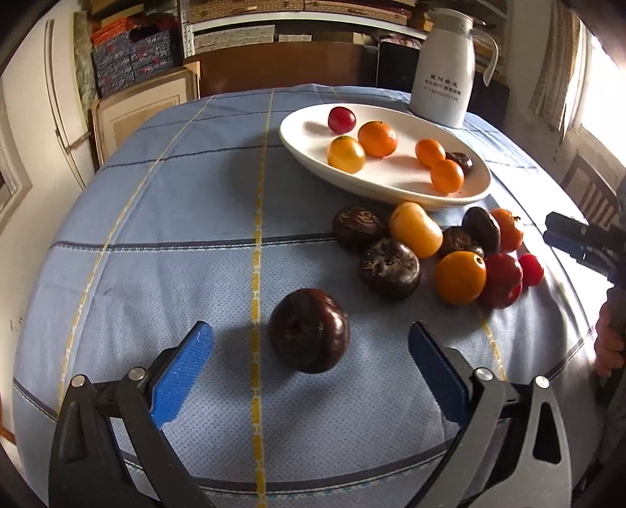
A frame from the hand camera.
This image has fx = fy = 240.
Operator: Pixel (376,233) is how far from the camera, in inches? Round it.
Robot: Along the camera's viewing axis, pixel (376,233) is 6 inches out.
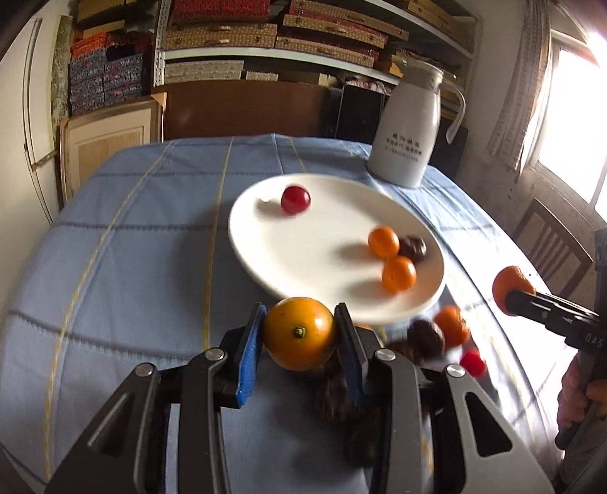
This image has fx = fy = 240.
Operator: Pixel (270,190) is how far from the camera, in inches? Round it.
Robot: Along the camera's viewing axis, pixel (270,190) is 12 inches out.
